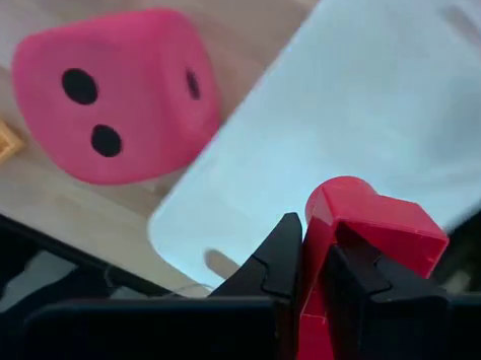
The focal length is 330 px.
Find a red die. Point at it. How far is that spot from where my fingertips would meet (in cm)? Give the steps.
Where the fingertips would meet: at (315, 232), depth ≈ 10.9 cm
Red die: at (116, 87), depth ≈ 15.3 cm
Forward = object depth − fingertip depth = 15.3 − 10.9 = 4.4 cm
Right of the fingertips ≈ -8.9 cm
Down from the fingertips ≈ -6.0 cm
Distance = √(forward² + right² + down²) = √(4.4² + (-8.9)² + (-6.0)²) = 11.6 cm
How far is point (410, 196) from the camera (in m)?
0.194
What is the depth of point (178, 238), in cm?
19.4
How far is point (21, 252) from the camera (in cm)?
31.2
